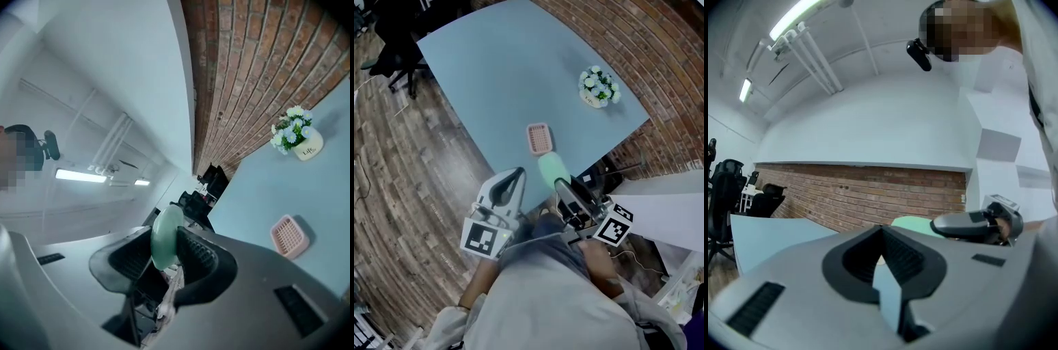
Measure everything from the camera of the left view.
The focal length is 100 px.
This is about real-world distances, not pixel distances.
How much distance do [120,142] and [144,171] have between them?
2.35 m

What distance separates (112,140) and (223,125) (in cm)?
185.8

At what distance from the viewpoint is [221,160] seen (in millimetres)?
1621

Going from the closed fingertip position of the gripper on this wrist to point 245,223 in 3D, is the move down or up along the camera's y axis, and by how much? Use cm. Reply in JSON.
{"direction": "down", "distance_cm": 18.8}

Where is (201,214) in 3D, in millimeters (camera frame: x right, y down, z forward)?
(404, 590, 1461)

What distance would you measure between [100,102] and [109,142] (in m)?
0.74

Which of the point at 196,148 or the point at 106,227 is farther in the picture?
the point at 106,227

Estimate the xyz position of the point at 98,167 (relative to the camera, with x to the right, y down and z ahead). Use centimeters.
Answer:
(-147.0, -15.6, 170.3)

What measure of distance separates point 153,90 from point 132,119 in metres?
1.32

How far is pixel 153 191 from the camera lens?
5.22 meters

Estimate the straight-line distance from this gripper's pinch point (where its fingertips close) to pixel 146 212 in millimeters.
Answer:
5485

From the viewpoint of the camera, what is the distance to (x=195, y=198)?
61.29 inches

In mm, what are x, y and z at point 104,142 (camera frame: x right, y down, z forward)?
(-1253, -592, 1583)

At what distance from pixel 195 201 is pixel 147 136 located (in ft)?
6.61

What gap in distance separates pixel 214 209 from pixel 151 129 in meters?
1.65

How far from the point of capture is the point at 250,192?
579mm

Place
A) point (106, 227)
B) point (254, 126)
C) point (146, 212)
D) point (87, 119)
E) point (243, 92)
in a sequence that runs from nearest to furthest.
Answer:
point (243, 92)
point (254, 126)
point (87, 119)
point (106, 227)
point (146, 212)

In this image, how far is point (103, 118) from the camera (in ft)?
5.03

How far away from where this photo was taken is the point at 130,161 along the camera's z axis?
3.06 meters

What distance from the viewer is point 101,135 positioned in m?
1.76

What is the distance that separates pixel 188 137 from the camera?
1237mm

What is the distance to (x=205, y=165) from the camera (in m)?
2.44

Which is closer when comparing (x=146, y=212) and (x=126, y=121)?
(x=126, y=121)

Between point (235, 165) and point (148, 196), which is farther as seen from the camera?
point (148, 196)

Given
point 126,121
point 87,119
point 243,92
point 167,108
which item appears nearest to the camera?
point 243,92

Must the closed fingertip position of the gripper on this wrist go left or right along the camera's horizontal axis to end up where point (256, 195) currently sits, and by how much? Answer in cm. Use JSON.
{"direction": "right", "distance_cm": 47.1}

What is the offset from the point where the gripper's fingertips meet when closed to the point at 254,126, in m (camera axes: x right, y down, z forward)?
(0.604, -0.404, 0.520)
